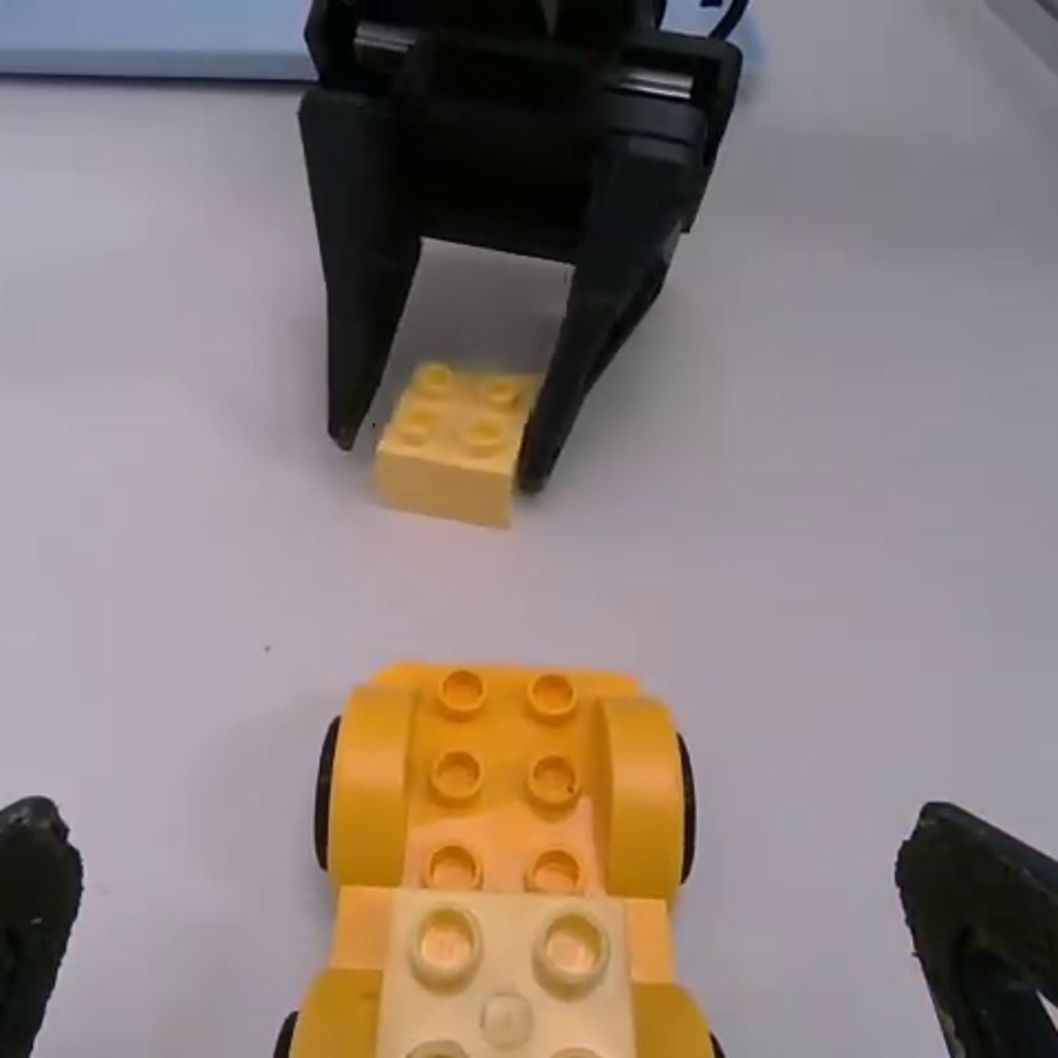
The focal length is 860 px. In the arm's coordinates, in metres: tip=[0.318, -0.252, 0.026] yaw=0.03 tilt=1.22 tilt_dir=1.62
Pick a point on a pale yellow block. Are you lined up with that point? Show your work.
Pale yellow block: pixel (510, 981)
Where the gripper would land, going straight down: (491, 931)
Gap right in the image ≈ 0.003 m
Gap up in the image ≈ -0.006 m
Image right, in the arm's axes = (cos(yaw), sin(yaw)) = (cos(0.03), sin(0.03)) = (1.000, 0.030)
Image up, in the arm's axes = (-sin(yaw), cos(yaw)) = (-0.030, 1.000)
Move = gap right × image right + gap up × image up = 0.003 × (1.000, 0.030) + (-0.006) × (-0.030, 1.000) = (0.003, -0.006) m
Target = tip + move = (0.318, -0.252) + (0.003, -0.006) = (0.321, -0.258) m
Distance to move = √(0.003² + (-0.006)²) = 0.007 m
Lined up (within 0.02 m)? 0.007 < 0.02, so yes
